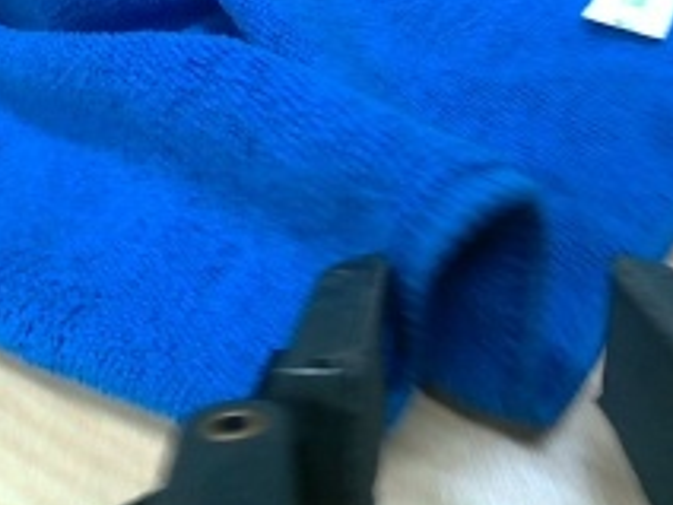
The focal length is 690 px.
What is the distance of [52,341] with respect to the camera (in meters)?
0.144

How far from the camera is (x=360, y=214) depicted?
116mm

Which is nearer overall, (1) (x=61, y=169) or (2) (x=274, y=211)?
(2) (x=274, y=211)

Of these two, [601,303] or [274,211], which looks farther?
[274,211]

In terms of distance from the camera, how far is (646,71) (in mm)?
155

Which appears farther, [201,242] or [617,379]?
[201,242]

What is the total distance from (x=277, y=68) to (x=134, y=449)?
3.10 inches

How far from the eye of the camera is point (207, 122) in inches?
5.45

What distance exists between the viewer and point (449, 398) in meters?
0.124

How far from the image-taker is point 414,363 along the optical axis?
0.352 feet

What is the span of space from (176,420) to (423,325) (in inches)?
2.14

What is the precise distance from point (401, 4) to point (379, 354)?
0.425 feet

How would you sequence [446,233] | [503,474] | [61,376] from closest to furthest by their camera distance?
[446,233]
[503,474]
[61,376]

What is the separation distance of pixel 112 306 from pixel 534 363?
8.5 cm

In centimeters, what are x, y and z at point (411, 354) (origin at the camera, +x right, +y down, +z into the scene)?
(1.2, 1.5, 10.4)

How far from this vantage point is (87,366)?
140mm

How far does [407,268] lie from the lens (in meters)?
0.100

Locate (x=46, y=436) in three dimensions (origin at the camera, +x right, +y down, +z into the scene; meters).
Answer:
(-0.058, 0.038, 0.150)

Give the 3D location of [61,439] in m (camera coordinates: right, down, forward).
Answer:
(-0.055, 0.038, 0.148)

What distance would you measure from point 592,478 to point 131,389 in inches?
3.29

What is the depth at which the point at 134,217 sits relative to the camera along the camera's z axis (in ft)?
0.533

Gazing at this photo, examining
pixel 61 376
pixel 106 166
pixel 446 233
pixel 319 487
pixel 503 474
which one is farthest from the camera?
pixel 106 166

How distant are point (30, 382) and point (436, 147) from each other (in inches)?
4.04
